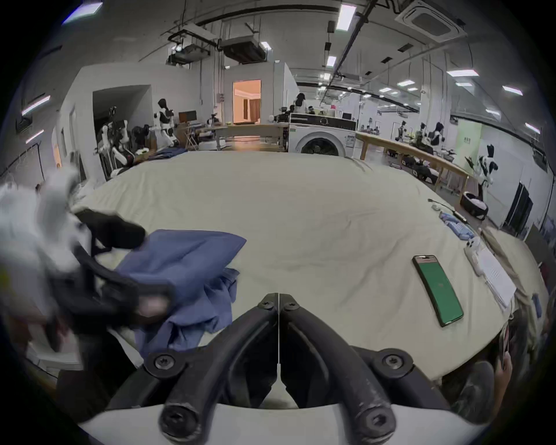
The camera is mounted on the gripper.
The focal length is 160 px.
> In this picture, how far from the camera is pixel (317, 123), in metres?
1.220
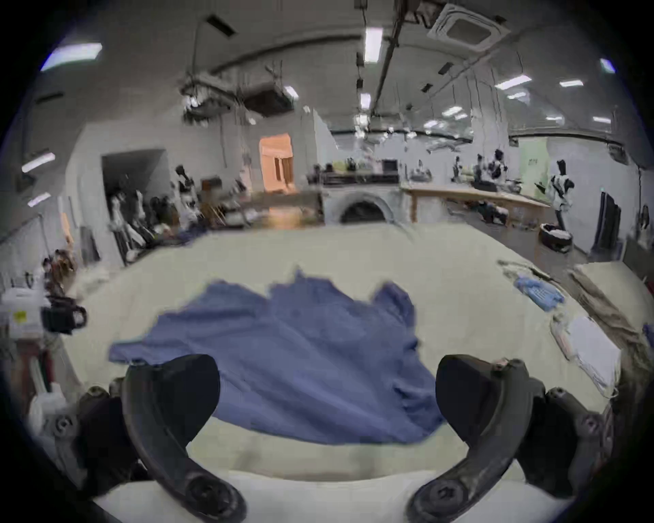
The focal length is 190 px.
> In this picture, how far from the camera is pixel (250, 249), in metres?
0.817
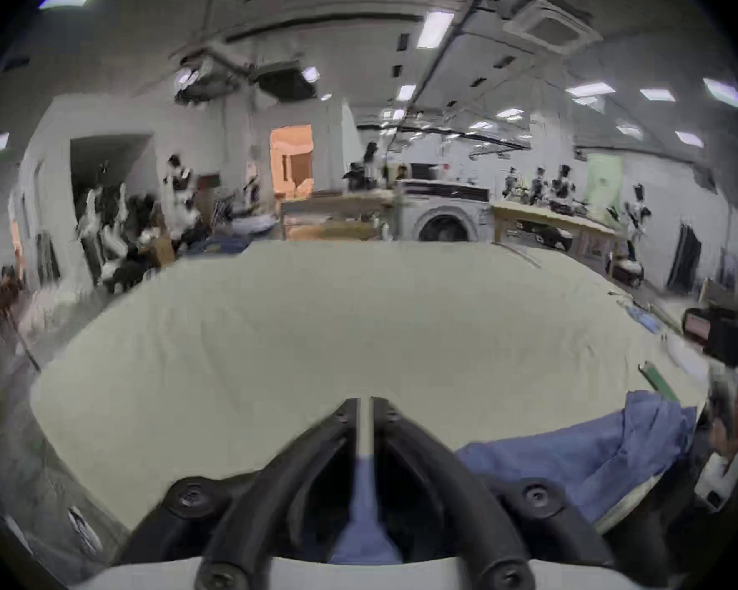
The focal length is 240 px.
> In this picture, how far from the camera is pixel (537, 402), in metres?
0.285
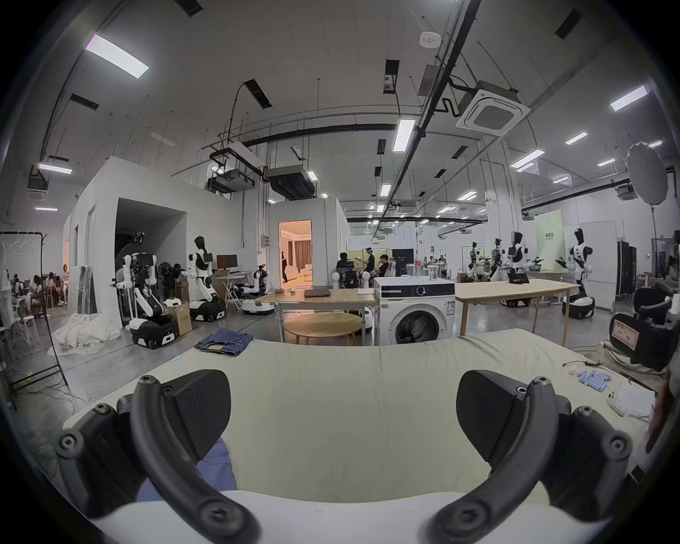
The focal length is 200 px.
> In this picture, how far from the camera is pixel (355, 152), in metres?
6.760
